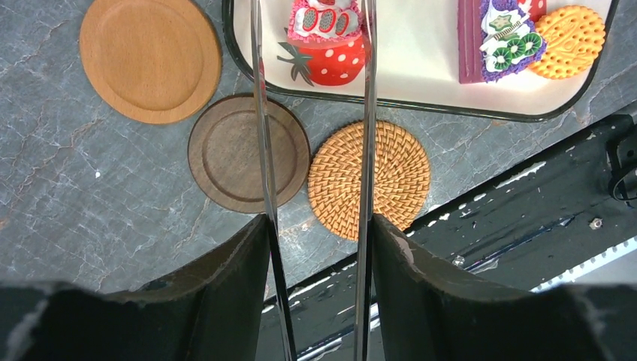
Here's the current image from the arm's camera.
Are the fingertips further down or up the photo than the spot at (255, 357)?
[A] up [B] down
[A] up

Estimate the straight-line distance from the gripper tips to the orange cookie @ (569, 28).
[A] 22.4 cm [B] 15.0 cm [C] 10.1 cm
[A] 22.4 cm

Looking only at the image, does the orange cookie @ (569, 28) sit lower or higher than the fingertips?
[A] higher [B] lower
[A] higher

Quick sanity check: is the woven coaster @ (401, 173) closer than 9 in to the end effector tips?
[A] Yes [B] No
[A] Yes

